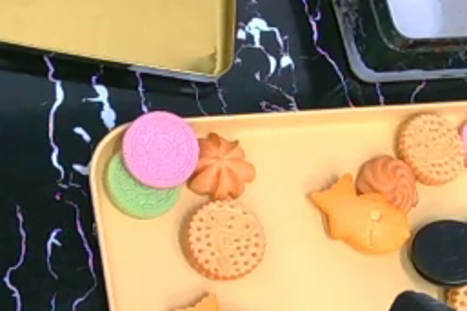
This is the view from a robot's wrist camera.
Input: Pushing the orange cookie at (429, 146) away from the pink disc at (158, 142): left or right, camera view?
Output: Right.
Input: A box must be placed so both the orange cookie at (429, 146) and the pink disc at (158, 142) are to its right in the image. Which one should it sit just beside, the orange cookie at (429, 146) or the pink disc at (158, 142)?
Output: The pink disc.
